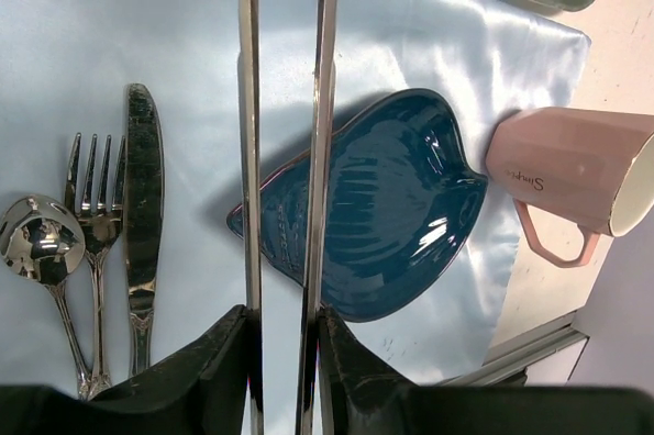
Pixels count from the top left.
Distance the end effector must still advance to draw even with the shell-shaped blue plate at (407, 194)? Roughly is fine.
Answer:
15 cm
Which way is the spoon, left or right of the gripper jaws?
Answer:
left
Please check if the fingers are aligned to the shell-shaped blue plate within 5 cm.
Answer:
no
In this picture, the pink mug is left of the gripper or right?
Answer:
right
